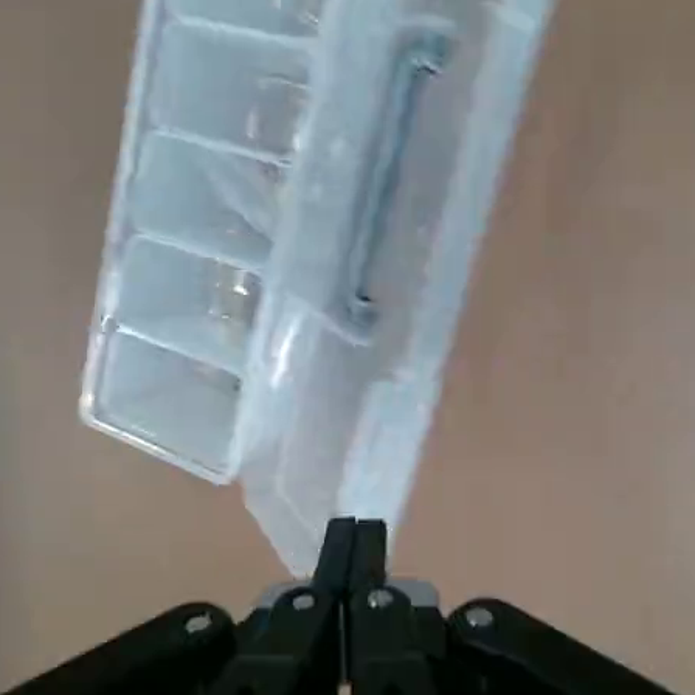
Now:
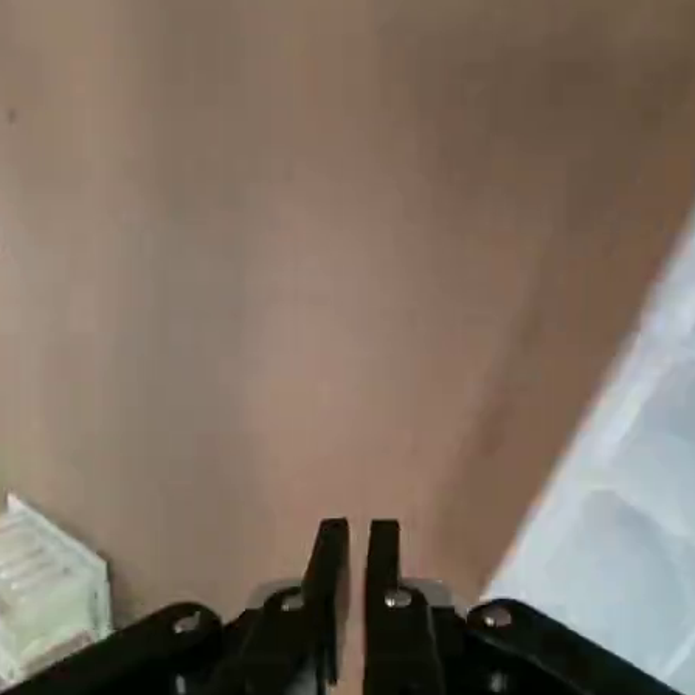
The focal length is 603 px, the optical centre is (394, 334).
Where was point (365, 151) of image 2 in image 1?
[18, 14]
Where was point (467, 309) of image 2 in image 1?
[113, 116]
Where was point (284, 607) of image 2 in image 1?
on the gripper
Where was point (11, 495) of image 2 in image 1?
out of view
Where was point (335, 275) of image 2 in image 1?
[14, 125]
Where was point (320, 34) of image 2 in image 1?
out of view
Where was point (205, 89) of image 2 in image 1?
out of view
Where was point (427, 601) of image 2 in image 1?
on the gripper
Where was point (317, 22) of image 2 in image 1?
out of view
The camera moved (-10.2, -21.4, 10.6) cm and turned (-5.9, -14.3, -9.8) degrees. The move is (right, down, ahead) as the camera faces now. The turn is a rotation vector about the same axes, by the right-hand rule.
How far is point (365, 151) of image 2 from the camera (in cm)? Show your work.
Same point in image 1: (18, 14)
Lens distortion: small
Corrected for the turn = (18, 14) rotated by (5.9, 14.3, 9.8) degrees = (245, -77)
Parallax in y = -77 - 151 = -228 px
Pixels from centre = -77 - 334 = -411 px
Depth = (focal length × move down - pixels from centre × move ahead) / parallax = (603 × (-21.4) - (-411) × 10.6) / (-228) = (-12904.2 - (-4356.6)) / (-228) = -8547.6 / (-228) = 37.5 cm
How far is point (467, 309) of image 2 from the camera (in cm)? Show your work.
Same point in image 1: (113, 116)
Lens distortion: small
Corrected for the turn = (113, 116) rotated by (5.9, 14.3, 9.8) degrees = (315, 30)
Parallax in y = 30 - 309 = -279 px
Pixels from centre = 30 - 334 = -304 px
Depth = (focal length × move down - pixels from centre × move ahead) / parallax = (603 × (-21.4) - (-304) × 10.6) / (-279) = (-12904.2 - (-3222.4)) / (-279) = -9681.8 / (-279) = 34.7 cm
